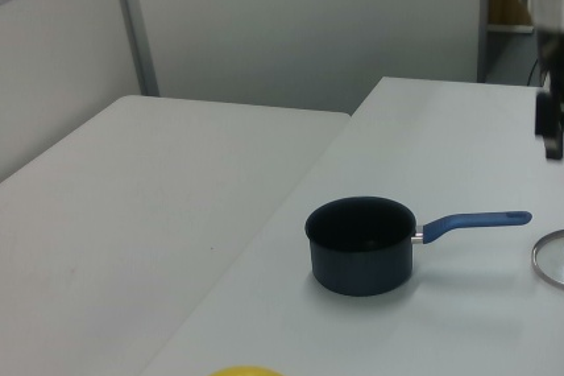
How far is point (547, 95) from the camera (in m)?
0.936
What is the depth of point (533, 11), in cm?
92.2
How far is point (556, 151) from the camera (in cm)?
98.8
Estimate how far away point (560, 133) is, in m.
0.970
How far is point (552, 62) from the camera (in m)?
0.940
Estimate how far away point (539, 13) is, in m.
0.910
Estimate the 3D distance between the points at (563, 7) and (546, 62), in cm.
7.6
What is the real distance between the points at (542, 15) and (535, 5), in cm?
1.4
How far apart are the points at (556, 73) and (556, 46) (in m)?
0.032
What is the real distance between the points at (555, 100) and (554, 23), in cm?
8.6
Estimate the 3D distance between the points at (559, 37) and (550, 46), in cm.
1.5
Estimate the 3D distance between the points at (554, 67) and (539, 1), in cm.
8.0
